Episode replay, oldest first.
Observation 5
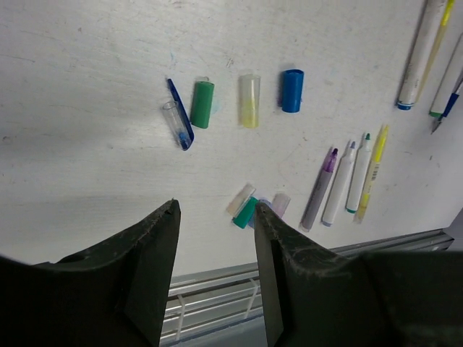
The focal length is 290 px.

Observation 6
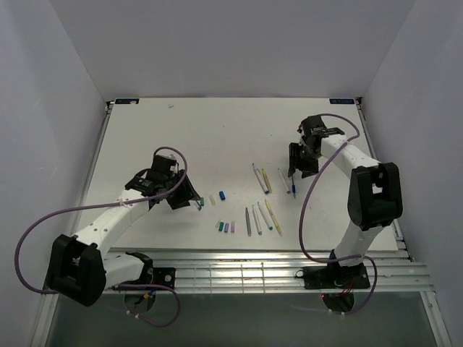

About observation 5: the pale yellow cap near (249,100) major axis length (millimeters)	40
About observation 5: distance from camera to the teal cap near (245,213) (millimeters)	271
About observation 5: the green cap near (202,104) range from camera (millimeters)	194
